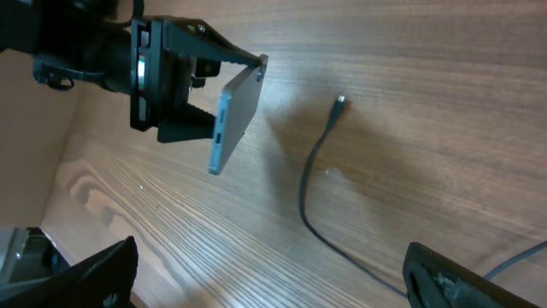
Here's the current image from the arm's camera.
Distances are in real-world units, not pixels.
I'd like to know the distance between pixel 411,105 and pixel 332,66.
0.115 m
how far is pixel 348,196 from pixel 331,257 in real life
0.075 m
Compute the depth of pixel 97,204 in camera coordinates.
0.627 m
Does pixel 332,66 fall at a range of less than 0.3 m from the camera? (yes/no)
no
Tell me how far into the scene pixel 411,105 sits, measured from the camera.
0.312 m
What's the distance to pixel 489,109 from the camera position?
0.273 m
